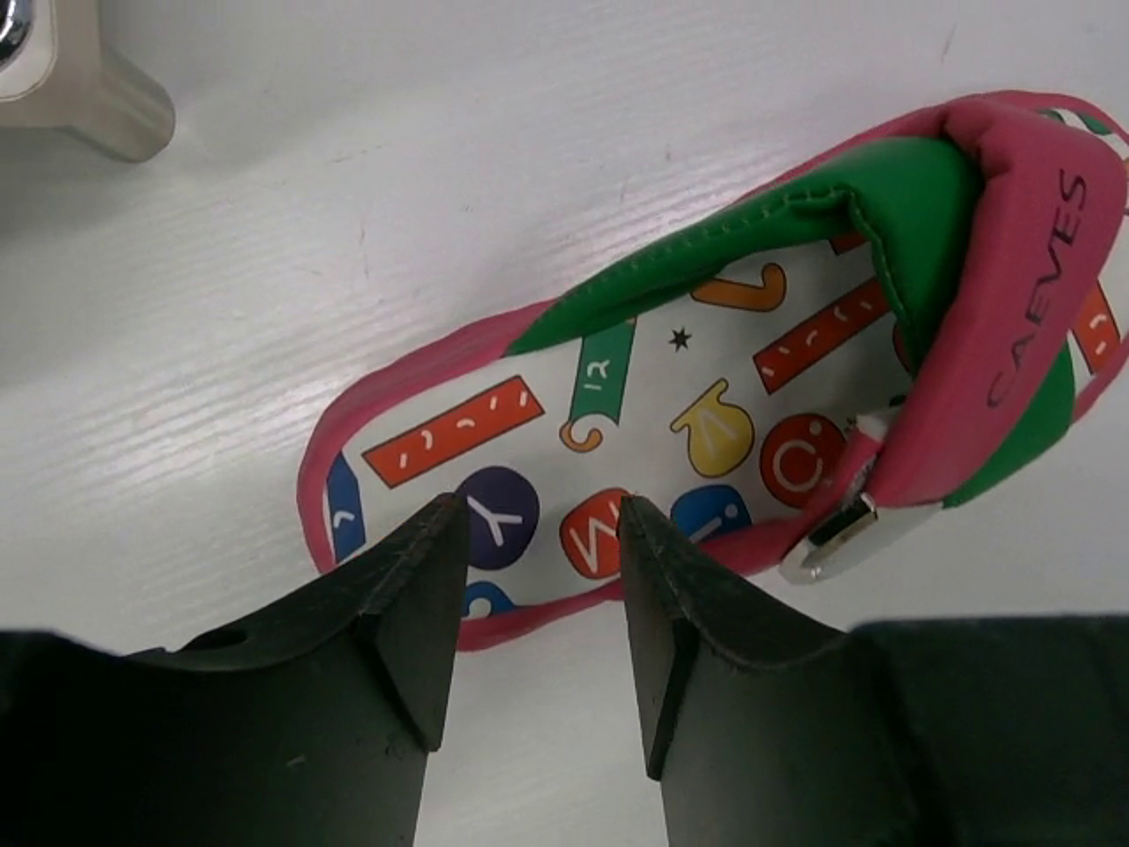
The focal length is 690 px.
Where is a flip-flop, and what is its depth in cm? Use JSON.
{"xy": [821, 366], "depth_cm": 18.2}
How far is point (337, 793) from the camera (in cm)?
7.0
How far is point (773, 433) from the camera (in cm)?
18.3
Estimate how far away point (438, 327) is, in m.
0.206
